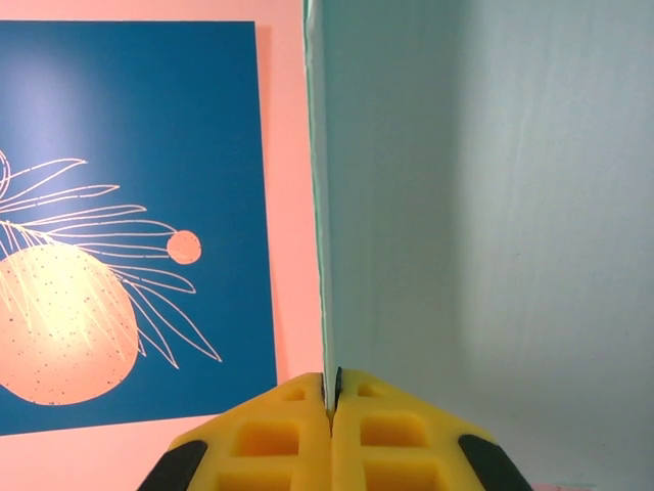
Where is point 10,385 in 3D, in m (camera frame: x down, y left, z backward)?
(0.148, 0.335, -0.420)

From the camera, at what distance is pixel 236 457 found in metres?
0.060

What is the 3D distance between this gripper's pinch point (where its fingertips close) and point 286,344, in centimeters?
36.8

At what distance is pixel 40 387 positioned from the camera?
1.391ft

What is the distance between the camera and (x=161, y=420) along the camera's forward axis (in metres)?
0.443

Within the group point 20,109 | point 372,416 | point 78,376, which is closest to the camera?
point 372,416

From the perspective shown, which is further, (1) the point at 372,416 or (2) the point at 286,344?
(2) the point at 286,344

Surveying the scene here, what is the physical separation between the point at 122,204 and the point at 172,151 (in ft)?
0.246

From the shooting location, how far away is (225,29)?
407 mm

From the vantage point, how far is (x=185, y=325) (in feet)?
1.428

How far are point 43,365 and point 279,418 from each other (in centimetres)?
46.6

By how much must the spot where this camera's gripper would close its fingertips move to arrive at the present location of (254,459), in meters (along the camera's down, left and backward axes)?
(-0.003, 0.012, 0.035)

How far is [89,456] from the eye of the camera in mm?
438

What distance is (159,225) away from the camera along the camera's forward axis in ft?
1.381

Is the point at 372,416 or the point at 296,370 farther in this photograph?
the point at 296,370

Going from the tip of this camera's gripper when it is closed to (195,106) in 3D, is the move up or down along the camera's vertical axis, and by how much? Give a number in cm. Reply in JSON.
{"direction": "up", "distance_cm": 17.7}

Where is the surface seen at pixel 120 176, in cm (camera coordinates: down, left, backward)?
(-7.0, 21.3, -41.1)

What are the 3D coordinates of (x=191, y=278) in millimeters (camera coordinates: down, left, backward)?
(36, 146, -430)

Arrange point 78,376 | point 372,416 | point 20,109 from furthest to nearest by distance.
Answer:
point 78,376, point 20,109, point 372,416

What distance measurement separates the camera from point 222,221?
1.404 ft

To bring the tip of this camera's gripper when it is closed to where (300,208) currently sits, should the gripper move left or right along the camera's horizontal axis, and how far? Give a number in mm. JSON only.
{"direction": "left", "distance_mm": 30}

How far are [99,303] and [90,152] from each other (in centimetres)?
15.6

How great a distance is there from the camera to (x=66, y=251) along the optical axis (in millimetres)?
413

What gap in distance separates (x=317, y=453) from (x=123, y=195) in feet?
1.368

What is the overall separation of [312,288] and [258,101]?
0.208 meters

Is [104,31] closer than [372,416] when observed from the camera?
No

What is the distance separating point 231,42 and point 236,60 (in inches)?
0.74
